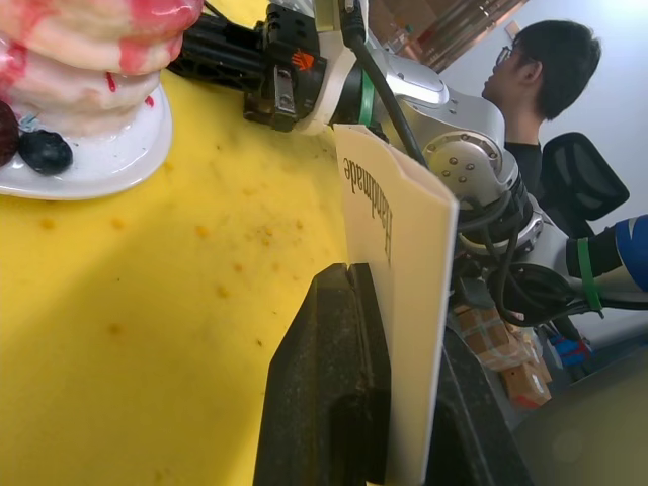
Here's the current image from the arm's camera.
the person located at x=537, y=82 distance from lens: 88.7 centimetres
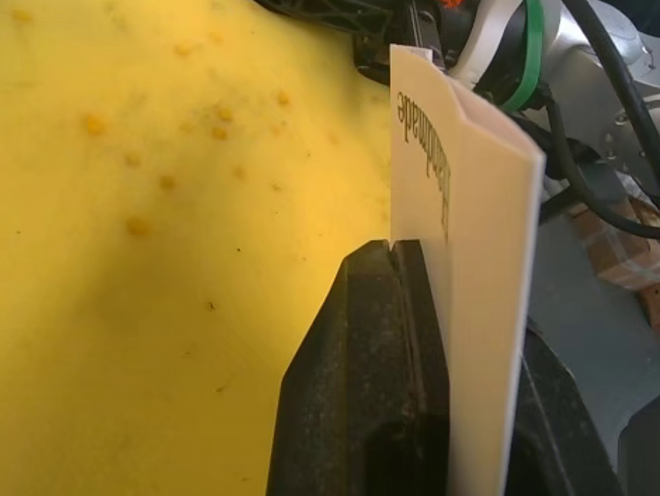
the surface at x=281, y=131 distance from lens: 19.1 centimetres
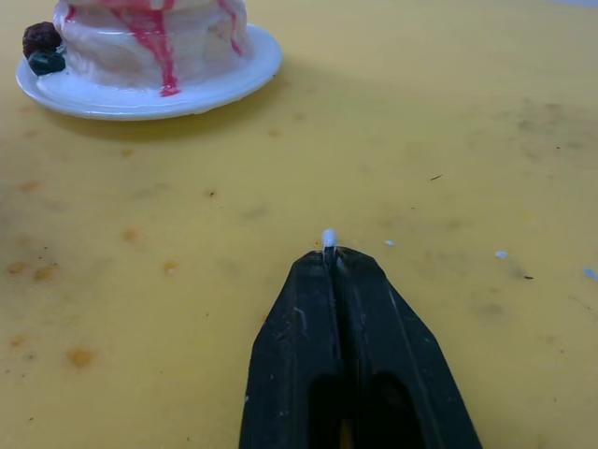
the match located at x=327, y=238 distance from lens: 11.7 centimetres
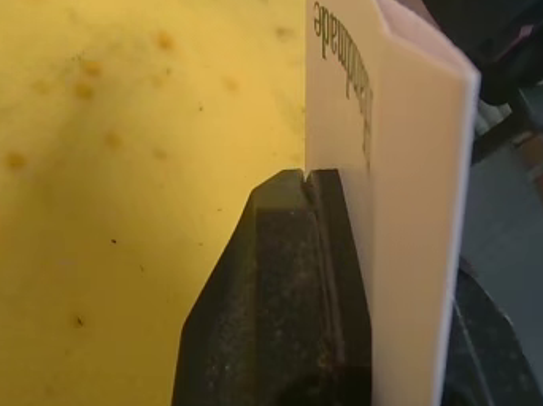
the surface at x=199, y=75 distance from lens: 18.3 centimetres
